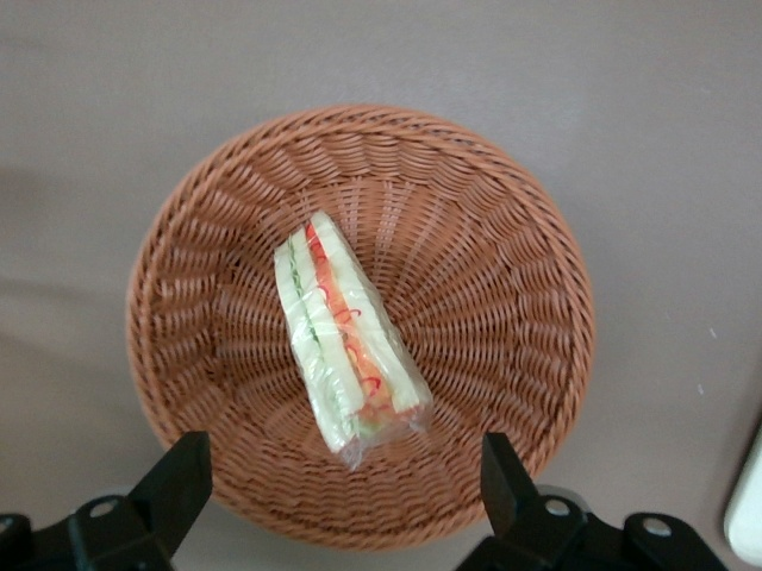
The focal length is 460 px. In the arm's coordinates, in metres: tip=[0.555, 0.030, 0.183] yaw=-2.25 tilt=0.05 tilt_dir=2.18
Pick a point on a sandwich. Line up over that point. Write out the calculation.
Sandwich: pixel (347, 339)
Where the gripper would land: (360, 372)
Offset right in the picture ≈ -0.007 m
Offset up in the picture ≈ 0.011 m
Picture right, in the arm's axes = (cos(yaw), sin(yaw)) = (cos(-2.25), sin(-2.25)) = (-0.628, -0.778)
Picture up, in the arm's axes = (-sin(yaw), cos(yaw)) = (0.778, -0.628)
Move = offset right × picture right + offset up × picture up = -0.007 × (-0.628, -0.778) + 0.011 × (0.778, -0.628) = (0.013, -0.001) m
New position = tip + move = (0.555, 0.030) + (0.013, -0.001) = (0.568, 0.029) m
Length of the move = √(0.013² + (-0.001)²) = 0.013 m
Lined up before the move (within 0.02 m)? 0.013 < 0.02, so yes
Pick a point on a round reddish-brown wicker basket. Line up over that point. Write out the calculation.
Round reddish-brown wicker basket: pixel (500, 309)
Where the gripper would land: (360, 372)
Offset right in the picture ≈ 0.094 m
Offset up in the picture ≈ 0.004 m
Picture right, in the arm's axes = (cos(yaw), sin(yaw)) = (cos(-2.25), sin(-2.25)) = (-0.628, -0.778)
Picture up, in the arm's axes = (-sin(yaw), cos(yaw)) = (0.778, -0.628)
Move = offset right × picture right + offset up × picture up = 0.094 × (-0.628, -0.778) + 0.004 × (0.778, -0.628) = (-0.056, -0.076) m
New position = tip + move = (0.555, 0.030) + (-0.056, -0.076) = (0.499, -0.046) m
Length of the move = √((-0.056)² + (-0.076)²) = 0.094 m
Lined up before the move (within 0.02 m)? 0.094 ≥ 0.02, so no
